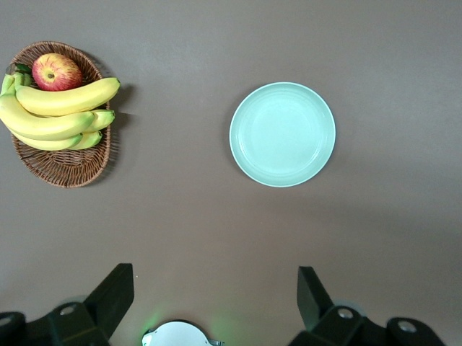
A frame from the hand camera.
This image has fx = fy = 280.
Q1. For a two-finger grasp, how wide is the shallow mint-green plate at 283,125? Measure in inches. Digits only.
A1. 7.9

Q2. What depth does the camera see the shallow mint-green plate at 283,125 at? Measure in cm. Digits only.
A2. 54.4

